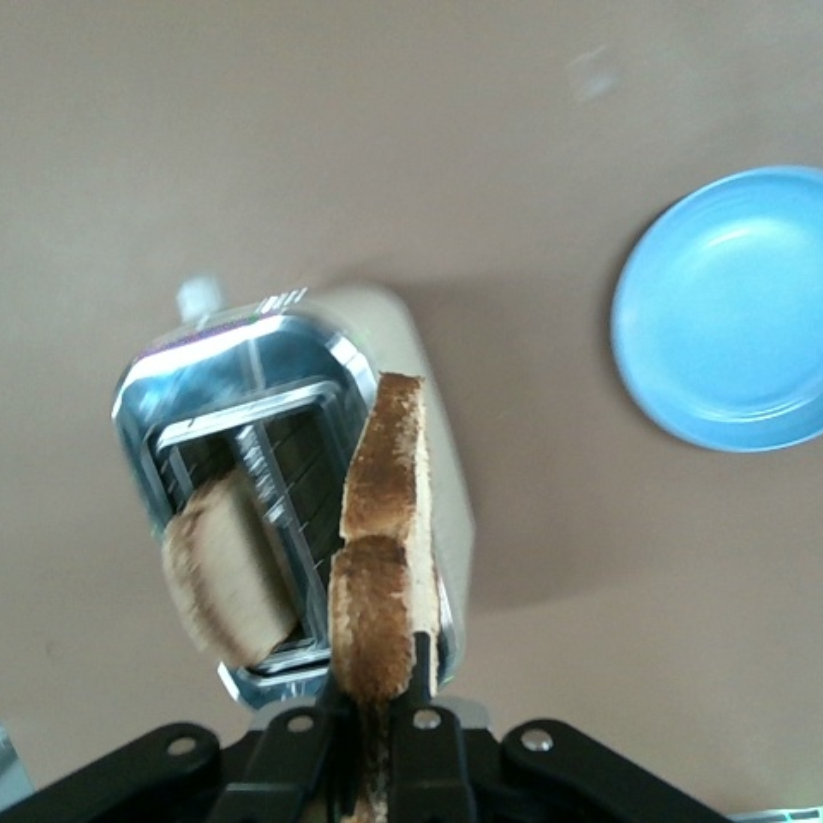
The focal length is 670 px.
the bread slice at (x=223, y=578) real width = 6 centimeters
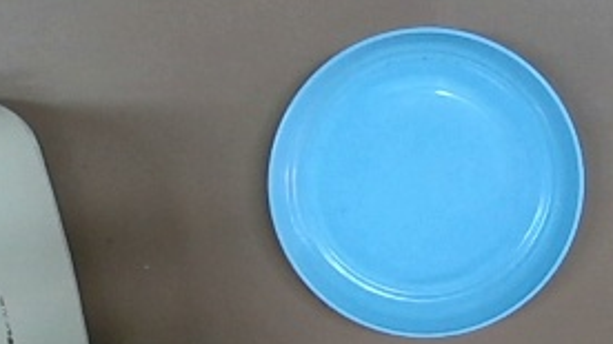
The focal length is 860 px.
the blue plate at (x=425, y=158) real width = 20 centimeters
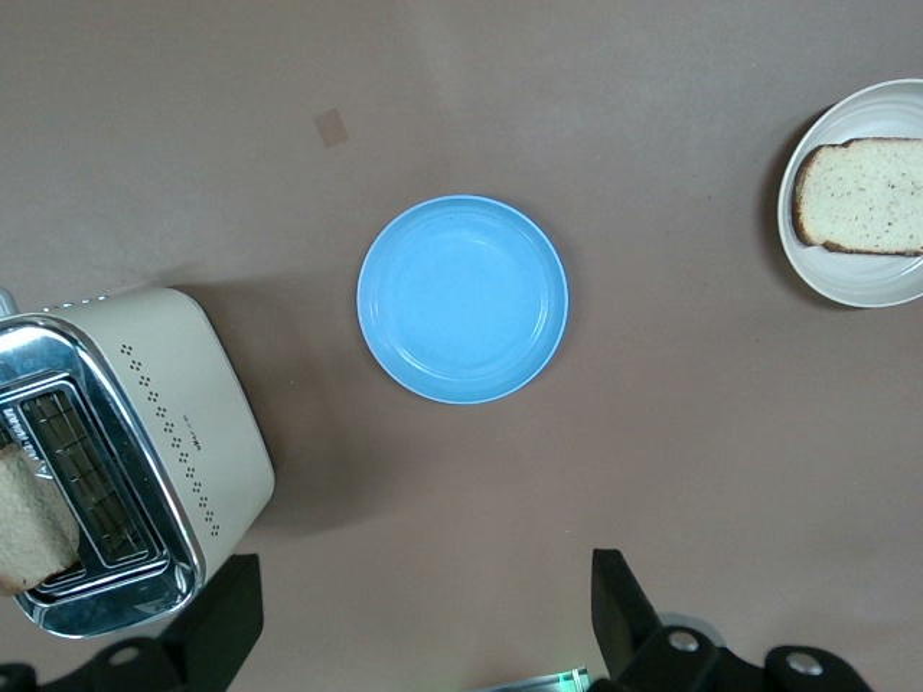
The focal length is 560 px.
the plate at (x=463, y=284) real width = 20 centimeters
